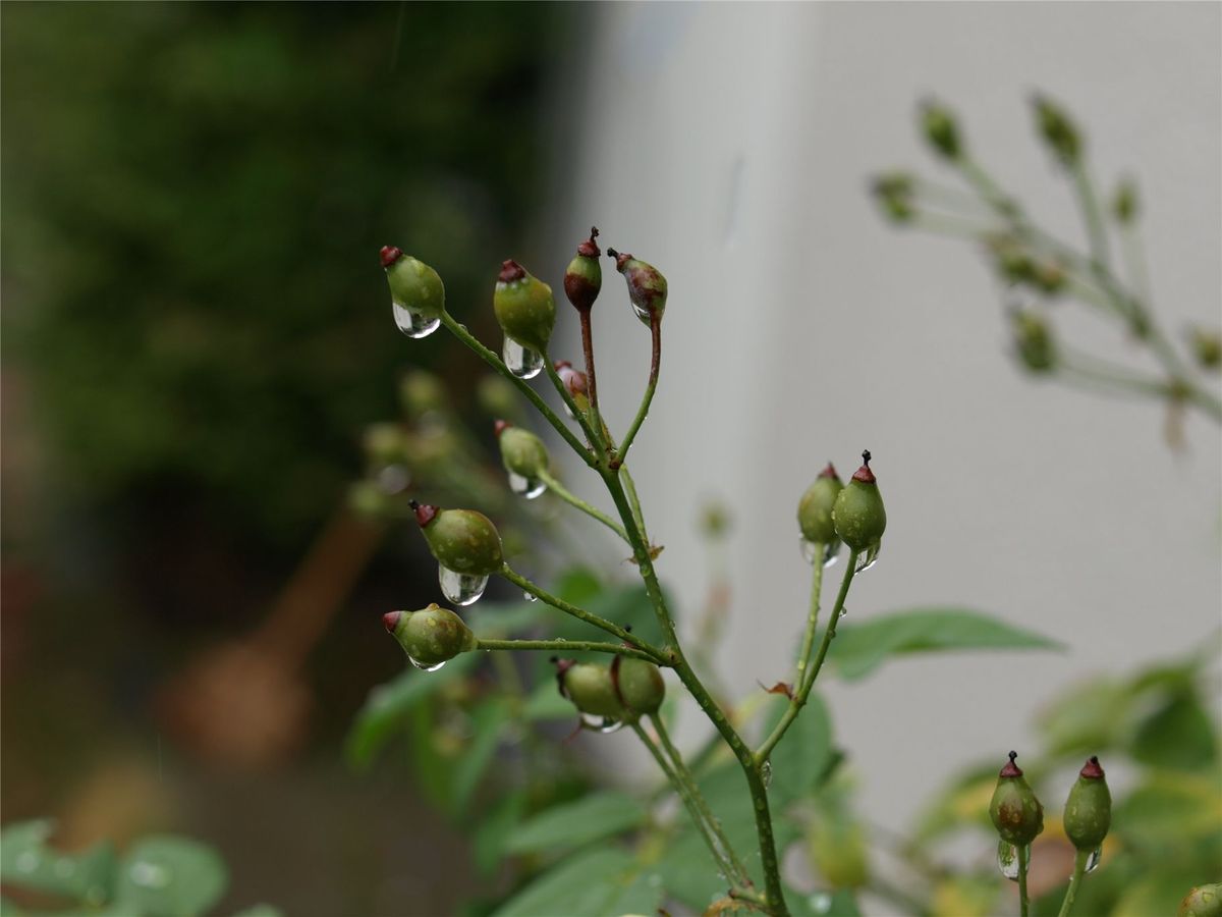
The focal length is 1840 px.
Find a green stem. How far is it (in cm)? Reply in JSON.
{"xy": [819, 656], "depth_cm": 16.7}
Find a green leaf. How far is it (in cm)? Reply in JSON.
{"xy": [923, 637], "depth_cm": 23.1}
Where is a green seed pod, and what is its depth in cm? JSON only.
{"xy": [524, 307], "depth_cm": 16.7}
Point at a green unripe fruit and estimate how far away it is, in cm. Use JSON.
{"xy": [861, 509], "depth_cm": 16.6}
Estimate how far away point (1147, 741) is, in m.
0.315
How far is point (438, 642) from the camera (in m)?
0.164
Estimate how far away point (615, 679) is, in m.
0.179
